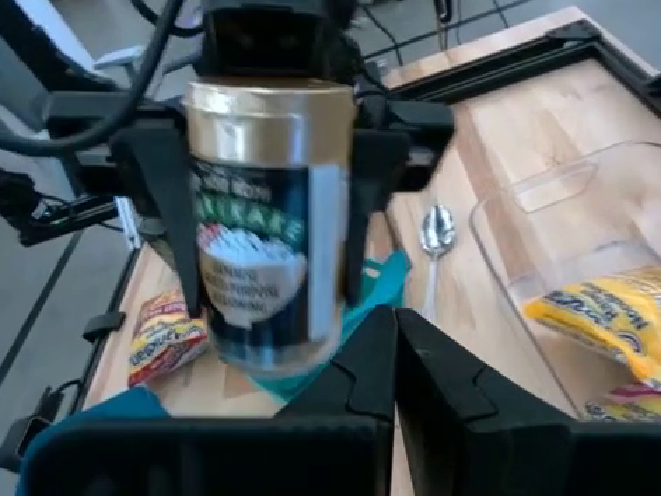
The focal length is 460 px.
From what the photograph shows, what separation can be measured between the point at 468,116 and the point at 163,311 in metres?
0.486

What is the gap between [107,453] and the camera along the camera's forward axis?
35 millimetres

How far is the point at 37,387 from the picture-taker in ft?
6.024

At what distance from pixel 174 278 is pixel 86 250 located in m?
2.103

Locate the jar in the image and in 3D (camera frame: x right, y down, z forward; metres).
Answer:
(272, 217), at (-0.020, -0.010, 0.159)

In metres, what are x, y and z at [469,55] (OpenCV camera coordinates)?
(0.237, -0.328, 0.759)

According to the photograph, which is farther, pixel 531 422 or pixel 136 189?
pixel 136 189

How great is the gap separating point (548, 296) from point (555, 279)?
0.080m

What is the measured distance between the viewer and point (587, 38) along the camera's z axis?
639 mm

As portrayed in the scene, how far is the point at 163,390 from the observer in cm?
50.7

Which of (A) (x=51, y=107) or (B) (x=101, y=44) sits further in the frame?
(B) (x=101, y=44)

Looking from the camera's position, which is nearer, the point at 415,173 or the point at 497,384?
the point at 497,384

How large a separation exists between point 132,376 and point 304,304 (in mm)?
390

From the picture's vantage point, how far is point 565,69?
2.105ft

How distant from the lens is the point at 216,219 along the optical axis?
0.541 feet

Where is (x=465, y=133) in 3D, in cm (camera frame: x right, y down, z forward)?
(18.9, -15.9, 62.3)

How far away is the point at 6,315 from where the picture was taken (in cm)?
227.5

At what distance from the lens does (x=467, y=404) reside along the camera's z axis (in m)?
0.060
